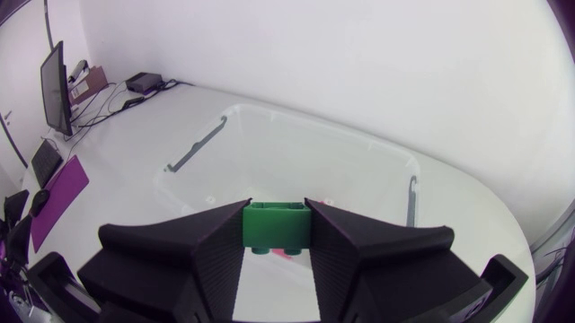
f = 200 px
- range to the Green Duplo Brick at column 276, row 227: 0.09 meters
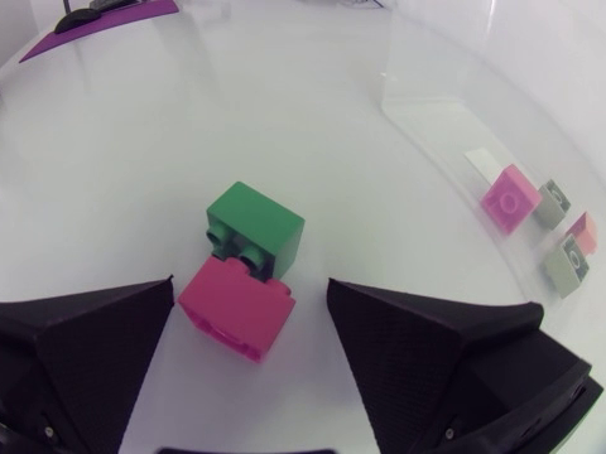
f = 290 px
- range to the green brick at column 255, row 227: 0.10 meters
